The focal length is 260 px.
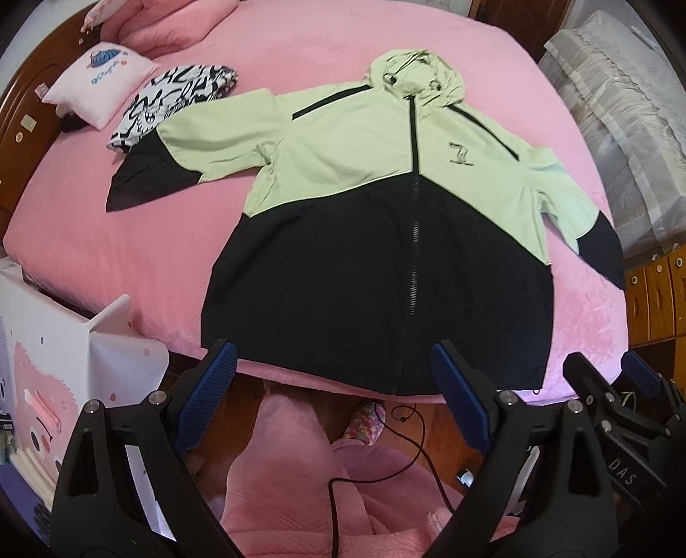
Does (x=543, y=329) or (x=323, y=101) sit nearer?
(x=543, y=329)

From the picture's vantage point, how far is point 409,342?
34.7 cm

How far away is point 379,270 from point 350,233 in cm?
7.4

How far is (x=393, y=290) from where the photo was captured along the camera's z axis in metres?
0.371

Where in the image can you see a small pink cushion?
(100,81)

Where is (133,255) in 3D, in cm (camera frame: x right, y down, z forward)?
(-42.7, -3.5, 43.5)

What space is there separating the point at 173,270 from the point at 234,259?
154 millimetres

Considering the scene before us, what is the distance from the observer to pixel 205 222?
45.1 cm

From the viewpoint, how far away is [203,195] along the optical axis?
46.7 centimetres

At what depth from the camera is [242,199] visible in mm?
461

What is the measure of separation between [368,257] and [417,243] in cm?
8.0

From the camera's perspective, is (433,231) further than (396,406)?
No

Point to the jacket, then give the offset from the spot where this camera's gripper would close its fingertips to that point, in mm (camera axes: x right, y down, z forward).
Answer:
[365,214], offset (47, -126, 282)

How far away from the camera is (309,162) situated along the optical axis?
448 millimetres

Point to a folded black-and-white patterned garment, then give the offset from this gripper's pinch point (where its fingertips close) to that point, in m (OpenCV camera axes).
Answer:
[171,103], offset (-0.436, -0.481, 0.361)

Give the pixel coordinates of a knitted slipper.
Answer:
[365, 423]

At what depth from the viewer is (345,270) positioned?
38.4 cm

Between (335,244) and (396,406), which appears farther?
(396,406)

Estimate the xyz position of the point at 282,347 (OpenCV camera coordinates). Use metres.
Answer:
(-0.075, 0.105, 0.354)

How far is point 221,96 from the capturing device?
55.2 centimetres

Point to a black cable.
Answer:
(420, 448)

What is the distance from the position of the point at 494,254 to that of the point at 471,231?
55 millimetres
